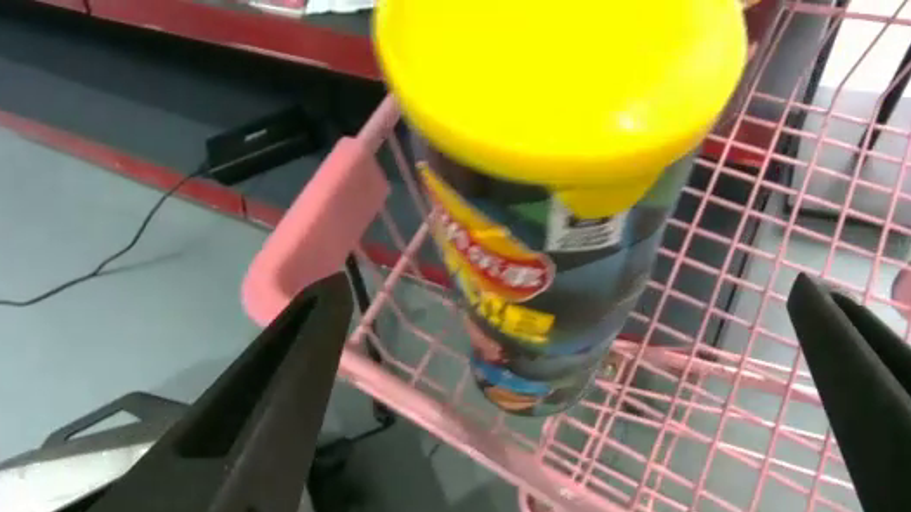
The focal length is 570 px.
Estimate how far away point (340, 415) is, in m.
0.934
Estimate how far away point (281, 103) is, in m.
1.097
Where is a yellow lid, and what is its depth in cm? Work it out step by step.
Pixel: (566, 92)
Edge pixels: (396, 93), (729, 93)
Span in the image = 729 − 396 = 333 px
True span ≈ 5.9 cm
Depth = focal length × true span ÷ span in the image = 570 × 5.9 ÷ 333 = 10.1 cm
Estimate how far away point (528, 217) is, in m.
0.114
